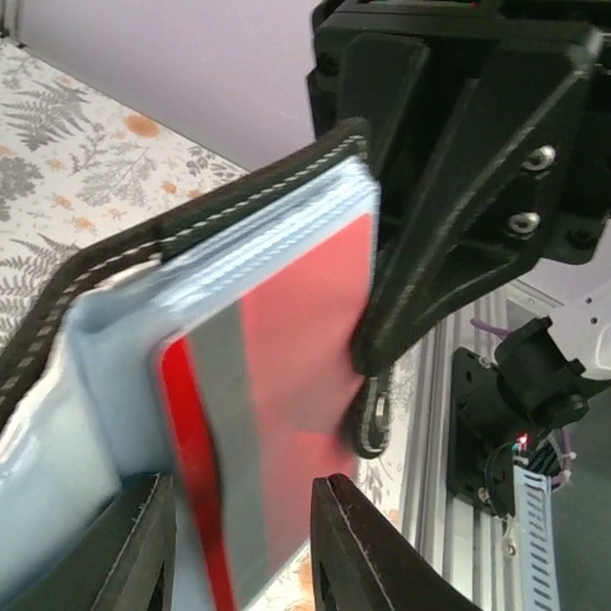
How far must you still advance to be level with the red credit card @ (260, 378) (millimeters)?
12

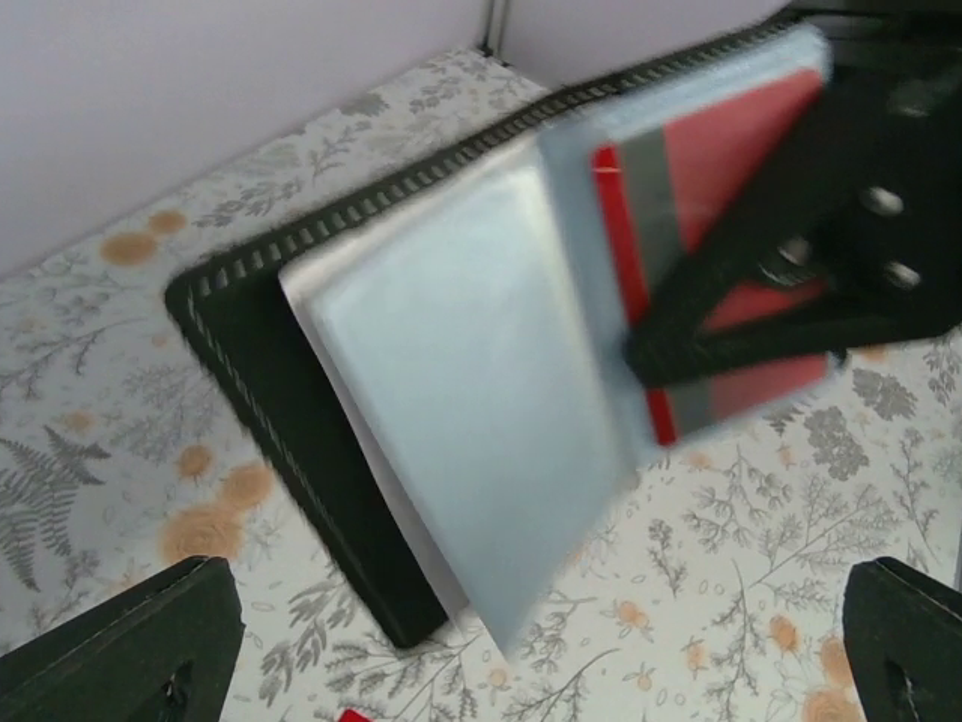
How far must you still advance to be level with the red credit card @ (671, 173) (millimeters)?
73

